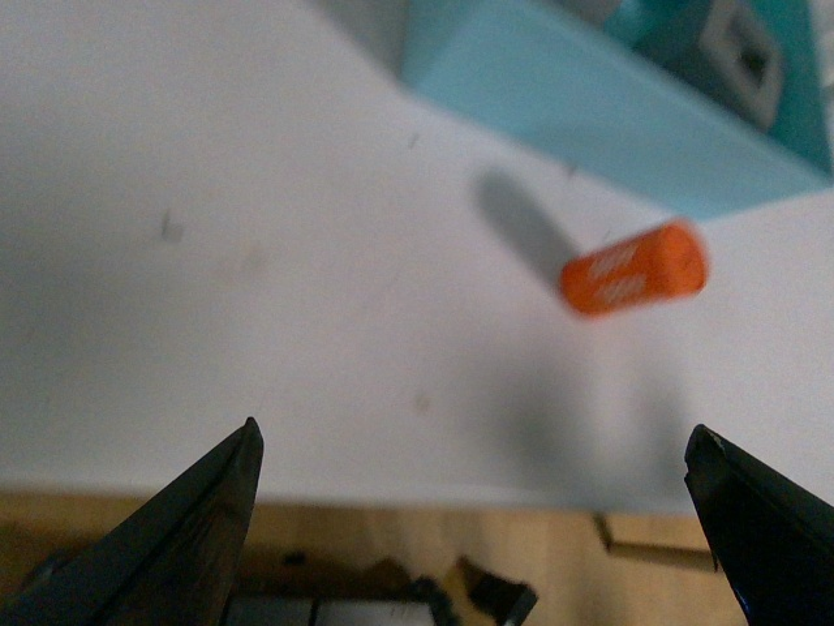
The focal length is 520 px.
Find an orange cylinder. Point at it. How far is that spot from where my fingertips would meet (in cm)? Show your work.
Where the fingertips would meet: at (462, 430), depth ≈ 10.2 cm
Orange cylinder: at (635, 268), depth ≈ 30.5 cm
Forward = object depth − fingertip depth = 30.5 − 10.2 = 20.3 cm
Right of the fingertips ≈ 12.0 cm
Down from the fingertips ≈ -5.2 cm
Total distance = √(forward² + right² + down²) = √(20.3² + 12.0² + (-5.2)²) = 24.1 cm
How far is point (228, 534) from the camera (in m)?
0.086
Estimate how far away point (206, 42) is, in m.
0.272
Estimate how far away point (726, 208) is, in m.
0.401
